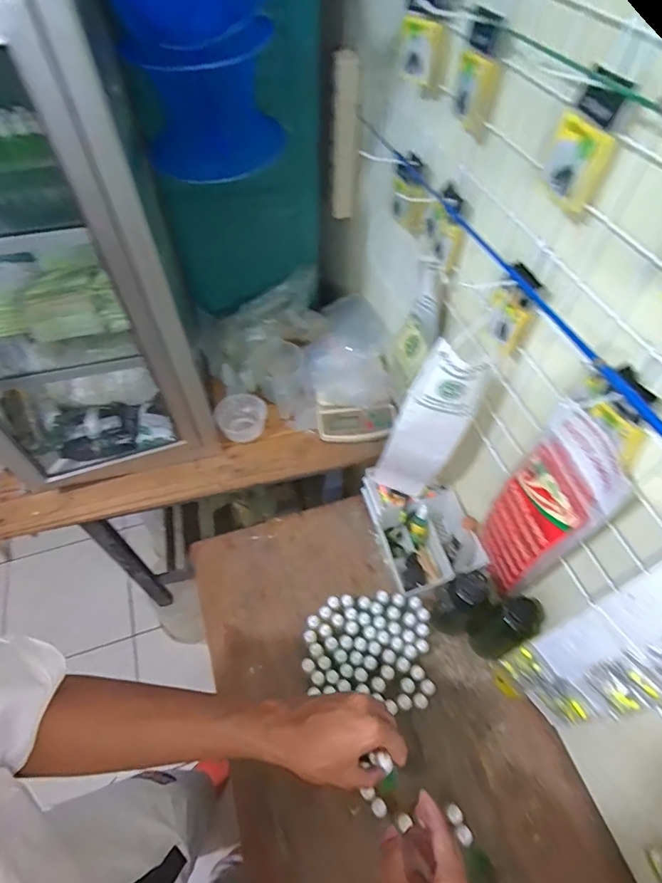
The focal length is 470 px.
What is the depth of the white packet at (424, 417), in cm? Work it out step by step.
Edges: (465, 360), (394, 490)
Actual size ≈ 22.3 cm
Apparent size = √((465 - 394)² + (490 - 360)²) = 148 px
Depth = focal length × actual size / apparent size = 470 × 22.3 / 148 = 70.8 cm
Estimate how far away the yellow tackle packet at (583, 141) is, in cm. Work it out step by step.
Edges: (616, 73), (559, 207)
Actual size ≈ 12.4 cm
Apparent size = √((616 - 559)² + (207 - 73)²) = 146 px
Depth = focal length × actual size / apparent size = 470 × 12.4 / 146 = 39.9 cm
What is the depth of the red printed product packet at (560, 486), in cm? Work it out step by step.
Edges: (625, 412), (497, 588)
Actual size ≈ 27.7 cm
Apparent size = √((625 - 497)² + (588 - 412)²) = 218 px
Depth = focal length × actual size / apparent size = 470 × 27.7 / 218 = 59.7 cm
